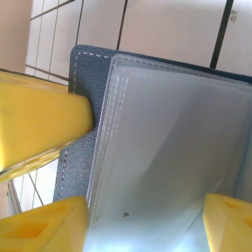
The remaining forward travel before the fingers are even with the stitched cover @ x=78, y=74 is 2.3 centimetres.
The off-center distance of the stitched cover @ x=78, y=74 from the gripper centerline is 2.8 centimetres left.
